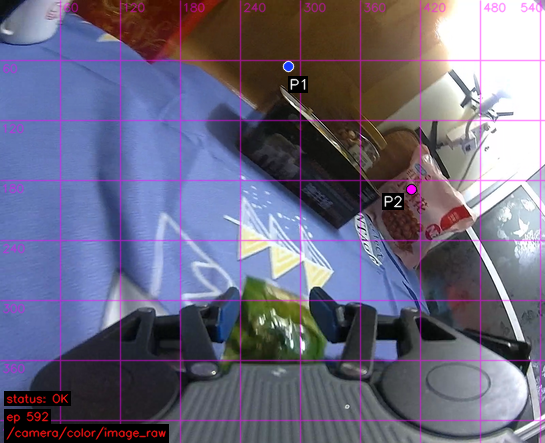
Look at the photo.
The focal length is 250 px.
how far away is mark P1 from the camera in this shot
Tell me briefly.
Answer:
39.9cm.
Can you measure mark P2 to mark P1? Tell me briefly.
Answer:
Approximately 38.2cm.
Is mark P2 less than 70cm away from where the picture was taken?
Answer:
yes
